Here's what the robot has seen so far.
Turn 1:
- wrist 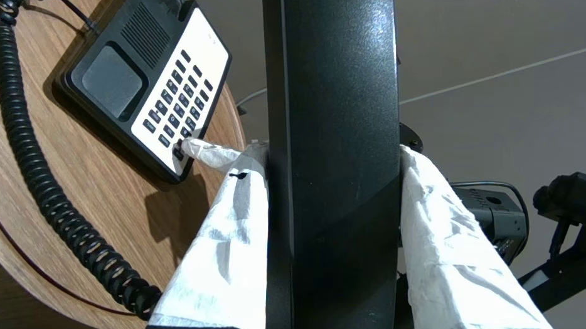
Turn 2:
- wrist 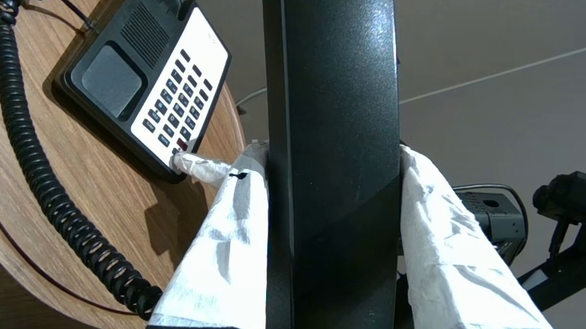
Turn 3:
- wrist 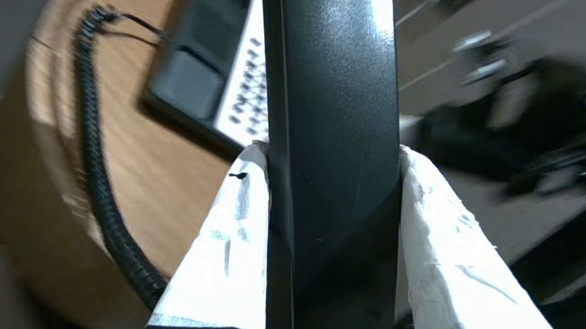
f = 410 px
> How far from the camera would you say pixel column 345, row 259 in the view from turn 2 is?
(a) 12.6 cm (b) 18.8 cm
a
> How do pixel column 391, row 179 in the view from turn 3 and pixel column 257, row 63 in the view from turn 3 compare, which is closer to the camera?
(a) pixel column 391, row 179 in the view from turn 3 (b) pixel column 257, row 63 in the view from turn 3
a
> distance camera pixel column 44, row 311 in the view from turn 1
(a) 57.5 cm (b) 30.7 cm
b
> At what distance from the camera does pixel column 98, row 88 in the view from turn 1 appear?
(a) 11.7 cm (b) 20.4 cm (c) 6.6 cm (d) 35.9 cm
d
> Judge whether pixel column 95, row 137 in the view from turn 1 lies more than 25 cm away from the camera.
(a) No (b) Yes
b
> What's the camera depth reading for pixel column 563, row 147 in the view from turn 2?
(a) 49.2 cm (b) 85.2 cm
b
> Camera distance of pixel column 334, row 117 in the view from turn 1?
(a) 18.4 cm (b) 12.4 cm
b
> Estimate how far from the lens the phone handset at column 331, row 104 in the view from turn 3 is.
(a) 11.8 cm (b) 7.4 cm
a
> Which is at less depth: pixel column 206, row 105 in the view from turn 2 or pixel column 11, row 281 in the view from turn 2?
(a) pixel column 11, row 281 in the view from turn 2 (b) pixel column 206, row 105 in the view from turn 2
a
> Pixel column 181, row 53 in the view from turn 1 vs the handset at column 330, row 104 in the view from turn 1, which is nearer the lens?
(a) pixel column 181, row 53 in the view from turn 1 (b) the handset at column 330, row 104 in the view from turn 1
b
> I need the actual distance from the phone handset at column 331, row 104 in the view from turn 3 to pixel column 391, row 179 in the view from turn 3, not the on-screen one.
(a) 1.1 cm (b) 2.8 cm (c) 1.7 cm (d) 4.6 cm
b
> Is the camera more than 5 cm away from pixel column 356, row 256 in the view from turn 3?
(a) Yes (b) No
a
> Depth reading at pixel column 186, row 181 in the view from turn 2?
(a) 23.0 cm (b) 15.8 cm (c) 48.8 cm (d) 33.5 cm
c
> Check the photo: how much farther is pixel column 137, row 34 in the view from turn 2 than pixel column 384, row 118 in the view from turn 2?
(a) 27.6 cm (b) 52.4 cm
a
